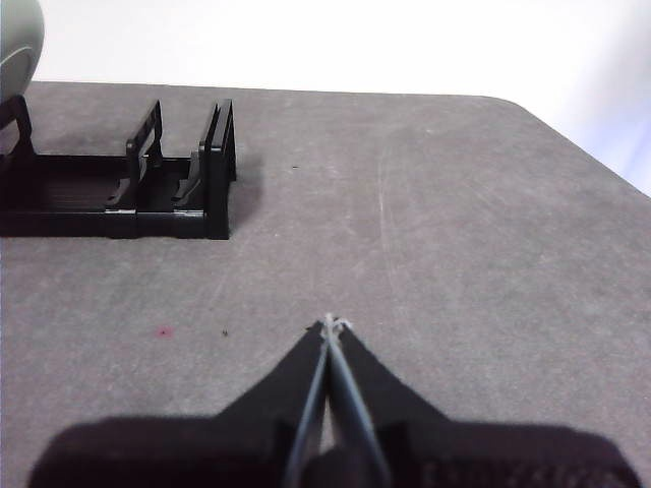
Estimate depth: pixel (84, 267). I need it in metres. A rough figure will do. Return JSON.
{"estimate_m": 0.33}
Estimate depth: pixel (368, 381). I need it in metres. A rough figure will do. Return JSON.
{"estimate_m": 0.09}
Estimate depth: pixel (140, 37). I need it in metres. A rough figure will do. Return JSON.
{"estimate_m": 0.65}
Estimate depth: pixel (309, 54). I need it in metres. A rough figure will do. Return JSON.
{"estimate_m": 0.69}
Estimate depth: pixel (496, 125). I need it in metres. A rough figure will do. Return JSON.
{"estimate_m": 0.65}
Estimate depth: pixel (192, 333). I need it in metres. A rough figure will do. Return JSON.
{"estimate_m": 0.28}
